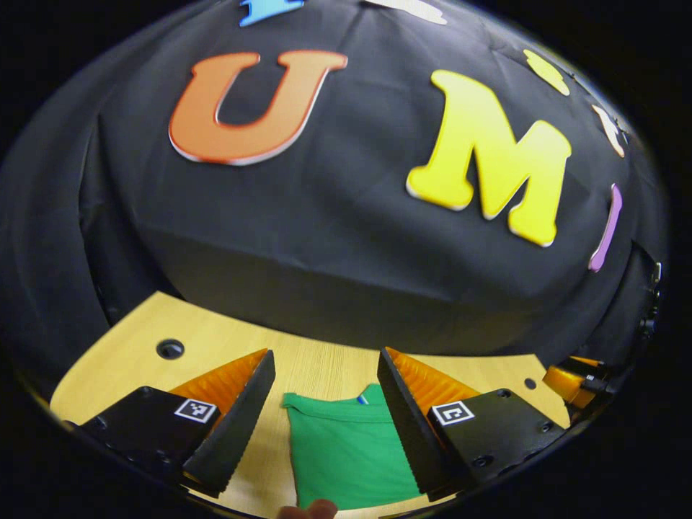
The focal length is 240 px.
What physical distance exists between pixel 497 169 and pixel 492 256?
164 mm

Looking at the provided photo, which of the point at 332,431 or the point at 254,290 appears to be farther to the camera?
the point at 254,290

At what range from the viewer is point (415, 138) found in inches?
9.82

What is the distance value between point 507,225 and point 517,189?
2.95 inches

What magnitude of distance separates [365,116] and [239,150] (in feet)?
0.566

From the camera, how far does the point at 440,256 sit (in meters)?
0.344

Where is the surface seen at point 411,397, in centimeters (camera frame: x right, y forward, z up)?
(2.9, 7.9, -6.7)

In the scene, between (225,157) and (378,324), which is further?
(378,324)

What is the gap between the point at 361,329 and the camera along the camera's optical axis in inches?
16.17

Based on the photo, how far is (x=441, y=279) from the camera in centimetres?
36.7

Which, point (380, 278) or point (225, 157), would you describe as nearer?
point (225, 157)

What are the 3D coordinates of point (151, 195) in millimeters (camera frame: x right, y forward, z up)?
(-323, 268, 124)

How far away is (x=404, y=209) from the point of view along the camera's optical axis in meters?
0.306

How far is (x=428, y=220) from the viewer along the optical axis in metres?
0.315

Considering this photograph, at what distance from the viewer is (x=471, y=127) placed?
23.7 cm

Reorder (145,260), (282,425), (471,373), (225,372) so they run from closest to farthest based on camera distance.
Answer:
(225,372) → (282,425) → (145,260) → (471,373)

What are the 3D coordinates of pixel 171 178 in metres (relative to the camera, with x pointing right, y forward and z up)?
(-0.269, 0.261, 0.146)

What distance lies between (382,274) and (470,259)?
153 mm

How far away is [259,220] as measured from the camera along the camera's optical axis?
0.985 ft

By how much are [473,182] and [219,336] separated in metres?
0.515

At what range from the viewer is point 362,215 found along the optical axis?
309mm

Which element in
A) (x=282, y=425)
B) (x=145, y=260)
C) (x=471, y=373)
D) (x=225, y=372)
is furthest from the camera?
(x=471, y=373)

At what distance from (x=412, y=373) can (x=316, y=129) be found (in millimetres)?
293
